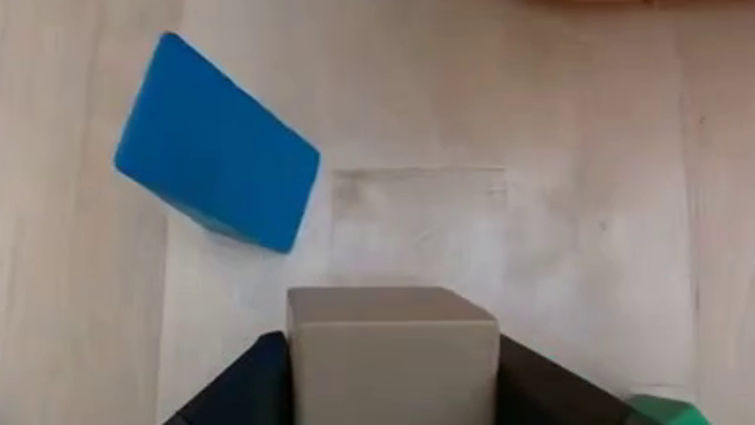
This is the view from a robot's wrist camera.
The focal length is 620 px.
[request] how far to the plain wooden block from the fingertips
Use centimetres. Digits only.
[reply] 2.3
